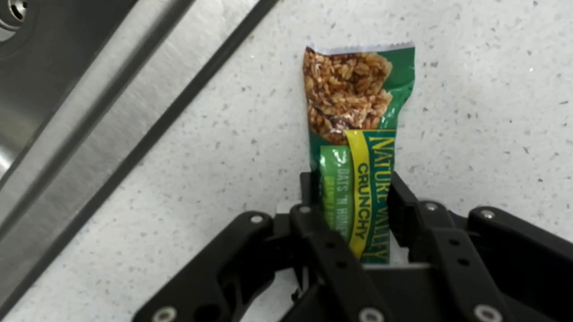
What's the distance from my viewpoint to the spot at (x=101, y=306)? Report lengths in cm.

20.3 cm or so.

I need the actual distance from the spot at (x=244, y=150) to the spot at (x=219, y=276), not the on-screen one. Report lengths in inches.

Close to 3.5 in.

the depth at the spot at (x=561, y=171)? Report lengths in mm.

164 mm from the camera.

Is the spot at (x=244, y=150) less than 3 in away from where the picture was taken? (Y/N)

N

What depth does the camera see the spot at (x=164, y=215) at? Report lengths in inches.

It's roughly 7.3 in from the lens.

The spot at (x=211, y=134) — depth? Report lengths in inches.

Approximately 6.7 in.

